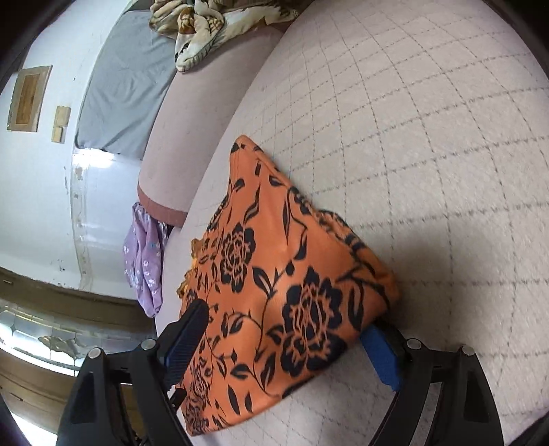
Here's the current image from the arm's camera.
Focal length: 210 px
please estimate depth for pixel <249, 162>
I'd estimate 21.3 cm.
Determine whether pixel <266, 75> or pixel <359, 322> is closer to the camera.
Pixel <359, 322>, I think.
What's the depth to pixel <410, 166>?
The depth is 11.2 cm.
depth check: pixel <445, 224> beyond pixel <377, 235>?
no
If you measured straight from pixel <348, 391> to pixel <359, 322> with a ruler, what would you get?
Straight line: 6.1 cm.
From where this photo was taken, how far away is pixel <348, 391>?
I'd say 10.9 cm.
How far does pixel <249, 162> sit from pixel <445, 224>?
18.9 cm or so.
